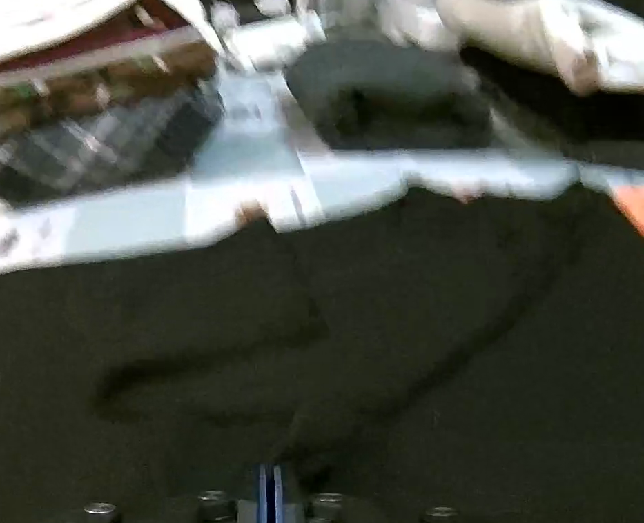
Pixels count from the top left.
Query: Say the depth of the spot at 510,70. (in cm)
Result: About 54.5 cm from the camera.
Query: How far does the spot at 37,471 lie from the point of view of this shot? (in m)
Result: Roughly 0.196 m.
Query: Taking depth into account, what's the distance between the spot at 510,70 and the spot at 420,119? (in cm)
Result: 18.3 cm
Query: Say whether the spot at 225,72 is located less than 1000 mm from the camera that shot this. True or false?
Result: True.
